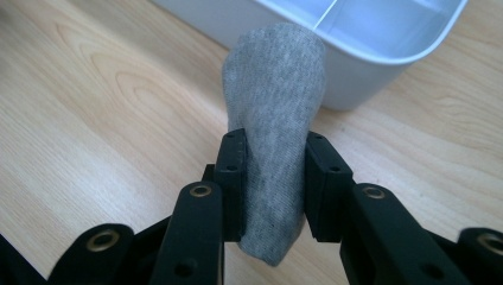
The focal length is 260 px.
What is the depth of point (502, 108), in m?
0.207
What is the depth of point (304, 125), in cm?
9.1
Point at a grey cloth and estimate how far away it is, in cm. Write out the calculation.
Location: (273, 73)
Endpoints: (273, 25), (273, 265)
Size in pixels = 265 - 25 = 240 px
Physical size ≈ 8.4 cm
Depth = focal length * physical size / size in pixels = 260 * 8.4 / 240 = 9.1 cm
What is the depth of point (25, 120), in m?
0.202
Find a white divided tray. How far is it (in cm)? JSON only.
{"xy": [380, 33], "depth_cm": 22.1}
